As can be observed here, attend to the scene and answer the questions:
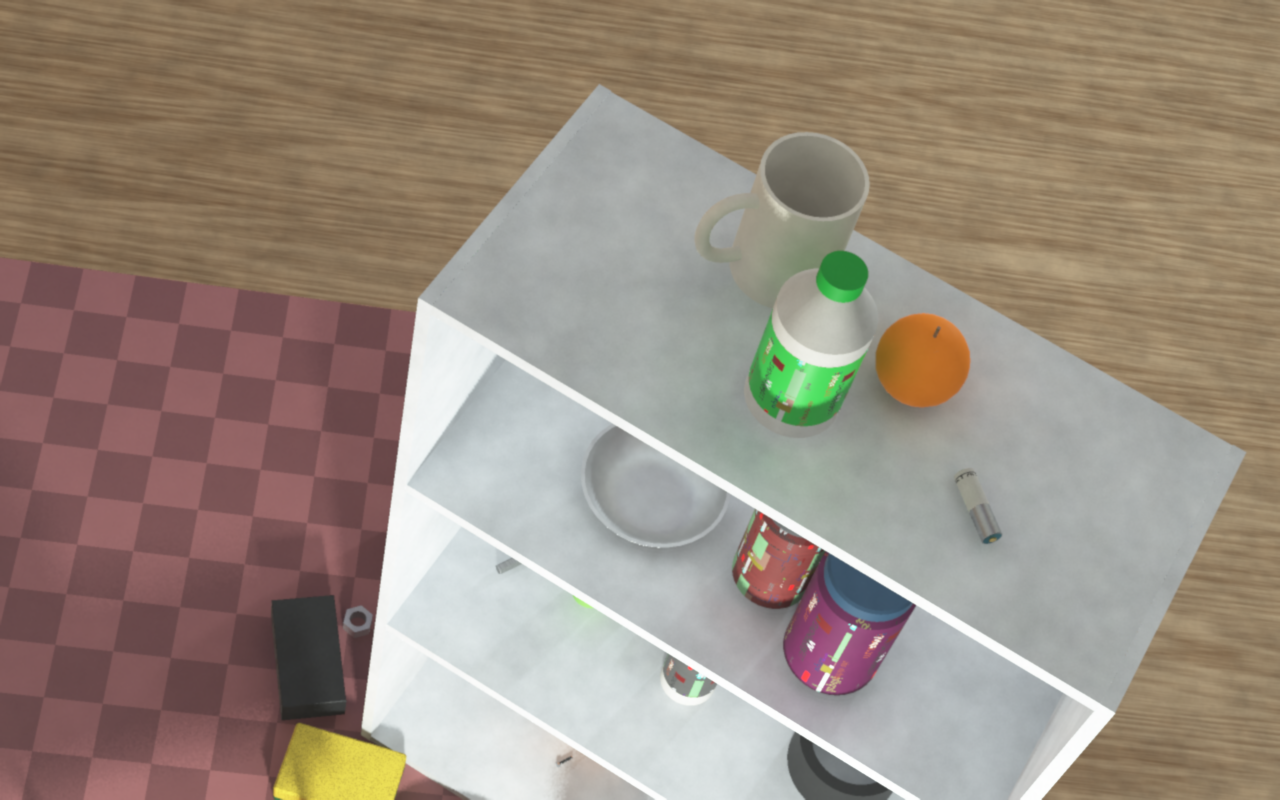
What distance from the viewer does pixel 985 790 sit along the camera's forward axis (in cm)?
155.4

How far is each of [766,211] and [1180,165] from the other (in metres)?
2.409

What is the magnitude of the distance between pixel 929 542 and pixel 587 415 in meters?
0.381

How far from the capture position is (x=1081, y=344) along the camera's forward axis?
3388mm

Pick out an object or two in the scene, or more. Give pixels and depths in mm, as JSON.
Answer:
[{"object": "sponge", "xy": [337, 768], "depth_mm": 1974}, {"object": "bowl", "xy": [648, 492], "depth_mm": 1636}]

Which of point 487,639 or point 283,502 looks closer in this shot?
point 487,639

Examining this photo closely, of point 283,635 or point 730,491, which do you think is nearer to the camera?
point 730,491

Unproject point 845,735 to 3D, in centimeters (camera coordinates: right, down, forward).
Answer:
(15.1, 24.6, 155.9)

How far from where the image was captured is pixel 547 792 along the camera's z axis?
2.011 m

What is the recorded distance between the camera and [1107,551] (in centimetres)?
139.3

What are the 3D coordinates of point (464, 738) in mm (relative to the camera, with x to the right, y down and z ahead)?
(-167, 323, 2026)

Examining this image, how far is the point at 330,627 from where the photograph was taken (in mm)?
2041

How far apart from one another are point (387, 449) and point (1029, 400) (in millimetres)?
913

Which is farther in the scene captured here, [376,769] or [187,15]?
[187,15]

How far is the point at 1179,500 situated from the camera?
1424 millimetres

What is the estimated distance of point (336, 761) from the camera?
1977 mm

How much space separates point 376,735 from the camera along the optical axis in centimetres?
201.3

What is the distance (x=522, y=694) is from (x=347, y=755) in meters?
0.266
